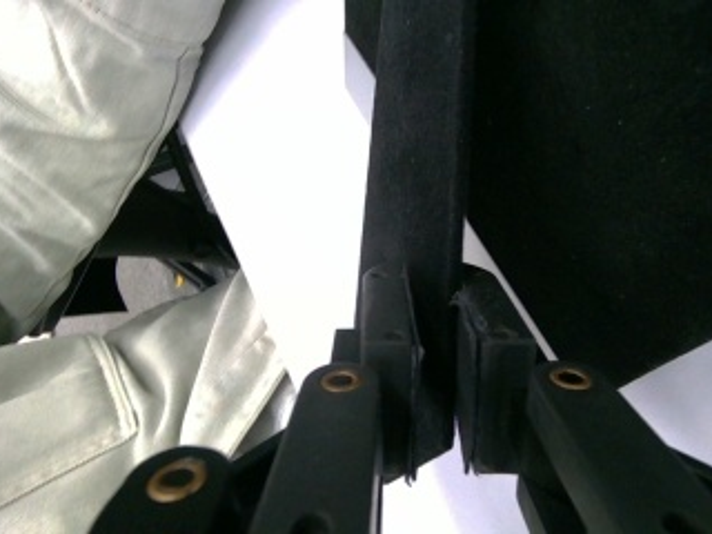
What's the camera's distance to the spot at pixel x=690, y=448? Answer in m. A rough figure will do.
0.12 meters.
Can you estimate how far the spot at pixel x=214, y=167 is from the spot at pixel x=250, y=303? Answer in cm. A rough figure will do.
10 centimeters.
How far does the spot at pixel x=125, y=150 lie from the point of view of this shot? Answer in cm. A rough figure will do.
30 centimeters.
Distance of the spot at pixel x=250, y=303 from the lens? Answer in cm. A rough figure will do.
34 centimeters.
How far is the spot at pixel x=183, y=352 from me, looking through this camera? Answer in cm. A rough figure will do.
32 centimeters.
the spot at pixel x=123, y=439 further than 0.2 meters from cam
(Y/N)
Y.
